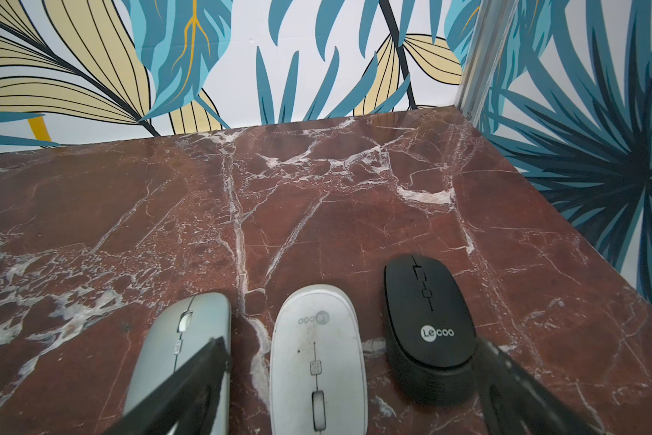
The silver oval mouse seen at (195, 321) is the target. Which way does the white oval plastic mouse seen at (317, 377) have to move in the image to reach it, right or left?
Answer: left
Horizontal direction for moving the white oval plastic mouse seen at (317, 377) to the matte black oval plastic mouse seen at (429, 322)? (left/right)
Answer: right
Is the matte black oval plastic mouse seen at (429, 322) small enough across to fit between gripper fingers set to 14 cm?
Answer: Yes.
